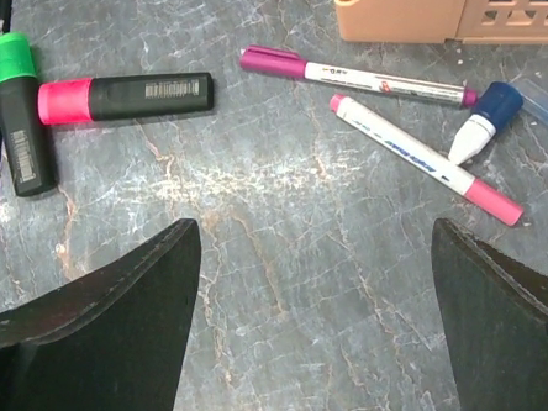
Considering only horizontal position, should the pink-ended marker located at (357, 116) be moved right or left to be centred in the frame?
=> left
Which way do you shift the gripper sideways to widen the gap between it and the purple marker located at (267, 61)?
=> right
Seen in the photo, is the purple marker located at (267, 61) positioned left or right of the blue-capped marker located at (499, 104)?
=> left
